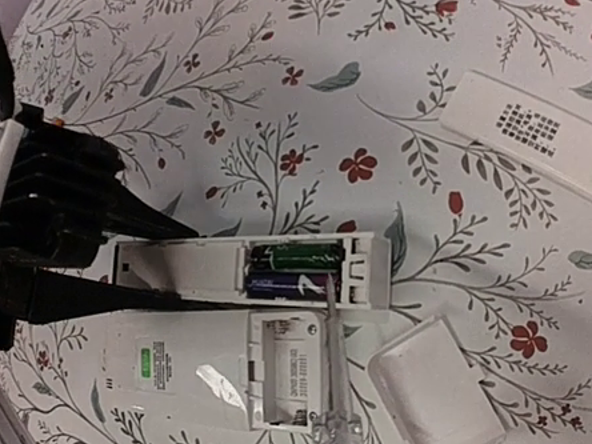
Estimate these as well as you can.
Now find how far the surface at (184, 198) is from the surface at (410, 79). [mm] approx. 137 millimetres
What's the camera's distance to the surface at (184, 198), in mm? approx. 253 millimetres
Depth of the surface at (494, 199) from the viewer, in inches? approx. 7 inches
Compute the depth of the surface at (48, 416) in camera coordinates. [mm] approx. 283 millimetres
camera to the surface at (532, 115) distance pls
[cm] approx. 16 centimetres
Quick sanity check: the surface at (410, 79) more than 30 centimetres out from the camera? no
